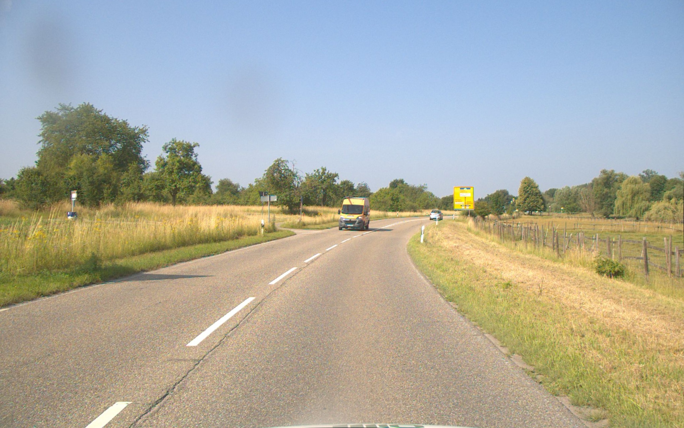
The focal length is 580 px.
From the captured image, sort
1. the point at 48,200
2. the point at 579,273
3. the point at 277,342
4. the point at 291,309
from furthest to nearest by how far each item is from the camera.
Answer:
the point at 48,200 > the point at 579,273 > the point at 291,309 > the point at 277,342

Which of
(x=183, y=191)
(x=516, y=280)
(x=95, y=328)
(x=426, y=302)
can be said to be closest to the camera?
(x=95, y=328)

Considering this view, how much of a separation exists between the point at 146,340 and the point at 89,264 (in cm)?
974

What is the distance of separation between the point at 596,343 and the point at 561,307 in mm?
3024

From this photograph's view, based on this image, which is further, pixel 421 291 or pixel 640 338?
pixel 421 291

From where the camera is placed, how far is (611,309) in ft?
32.8

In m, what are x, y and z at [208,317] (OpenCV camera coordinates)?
(-2.03, 1.48, 8.38)

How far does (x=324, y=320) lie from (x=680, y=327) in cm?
604

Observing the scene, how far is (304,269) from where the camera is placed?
16014mm

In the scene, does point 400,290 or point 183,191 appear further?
point 183,191

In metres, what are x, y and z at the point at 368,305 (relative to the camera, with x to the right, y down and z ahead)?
(0.36, 1.53, 9.71)

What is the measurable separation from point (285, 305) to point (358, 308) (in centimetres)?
125

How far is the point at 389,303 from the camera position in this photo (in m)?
9.98

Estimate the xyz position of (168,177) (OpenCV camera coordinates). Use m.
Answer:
(-19.92, -3.54, 64.00)

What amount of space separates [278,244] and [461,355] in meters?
21.1

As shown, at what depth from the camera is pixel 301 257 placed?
20.2 m

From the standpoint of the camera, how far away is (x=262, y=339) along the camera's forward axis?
6952mm

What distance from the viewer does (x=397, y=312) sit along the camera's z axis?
8999 millimetres

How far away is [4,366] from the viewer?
5.60 metres

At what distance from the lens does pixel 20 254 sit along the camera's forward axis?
46.8ft

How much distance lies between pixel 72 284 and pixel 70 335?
4.71m

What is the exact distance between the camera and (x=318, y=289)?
11.7 m

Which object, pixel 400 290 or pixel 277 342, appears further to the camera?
pixel 400 290
